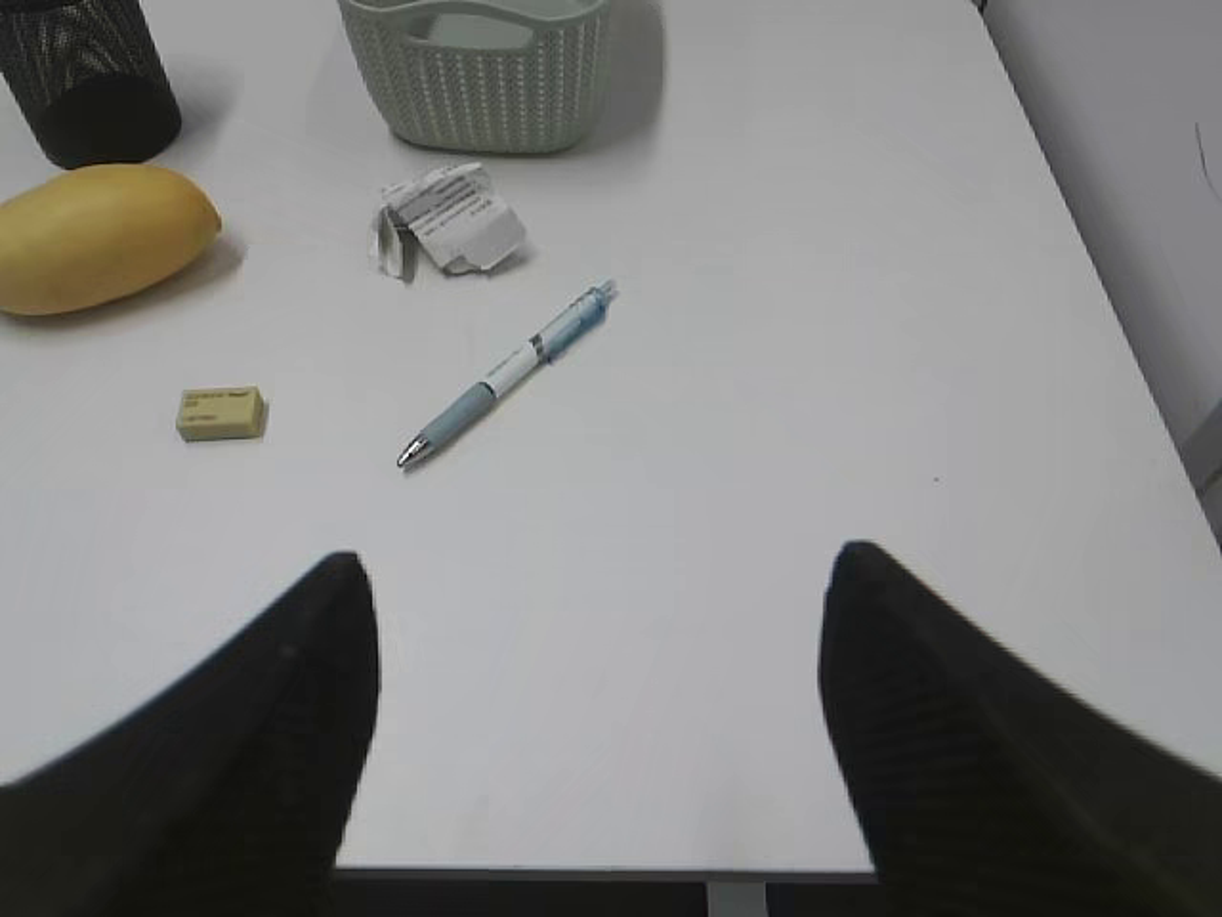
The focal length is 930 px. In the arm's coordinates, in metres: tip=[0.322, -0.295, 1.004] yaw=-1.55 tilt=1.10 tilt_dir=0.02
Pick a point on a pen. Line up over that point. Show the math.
Pen: pixel (506, 369)
Going straight down, the gripper lands: below the picture
Error right in the picture ~ -0.040 m
Error up in the picture ~ 0.231 m
Picture right, in the arm's axes = (cos(yaw), sin(yaw)) = (cos(-1.55), sin(-1.55)) = (0.021, -1.000)
Picture up, in the arm's axes = (-sin(yaw), cos(yaw)) = (1.000, 0.021)
Move = error right * picture right + error up * picture up = -0.040 * (0.021, -1.000) + 0.231 * (1.000, 0.021) = (0.230, 0.045) m
Target = tip + move = (0.322, -0.295) + (0.230, 0.045) = (0.552, -0.250) m
Distance to move = sqrt(0.230**2 + 0.045**2) = 0.234 m
Lined up already (within 0.02 m)? 0.234 >= 0.02, so no
